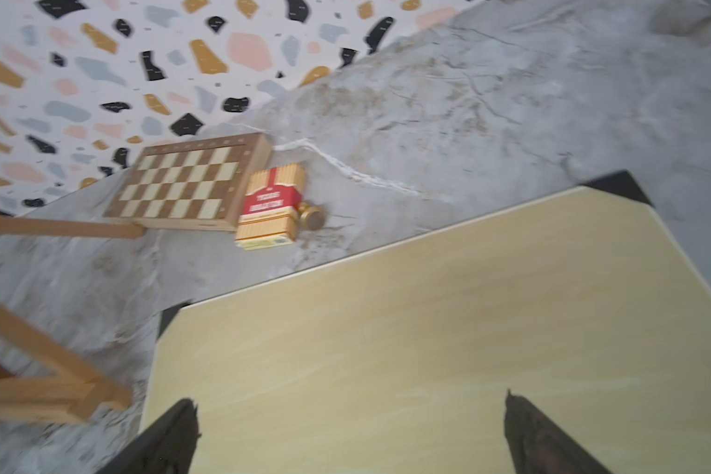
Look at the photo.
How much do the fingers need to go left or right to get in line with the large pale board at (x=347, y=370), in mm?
5 millimeters left
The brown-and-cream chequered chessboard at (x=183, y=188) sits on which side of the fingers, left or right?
left
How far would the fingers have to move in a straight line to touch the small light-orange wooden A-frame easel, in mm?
338 millimeters
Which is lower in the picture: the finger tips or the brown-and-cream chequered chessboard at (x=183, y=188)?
the finger tips
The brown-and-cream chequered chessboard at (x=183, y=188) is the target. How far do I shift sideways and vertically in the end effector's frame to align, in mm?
221 millimeters left, 42 millimeters down
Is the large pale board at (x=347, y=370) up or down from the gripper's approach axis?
down
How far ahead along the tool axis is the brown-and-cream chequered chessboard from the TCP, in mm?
323 millimeters
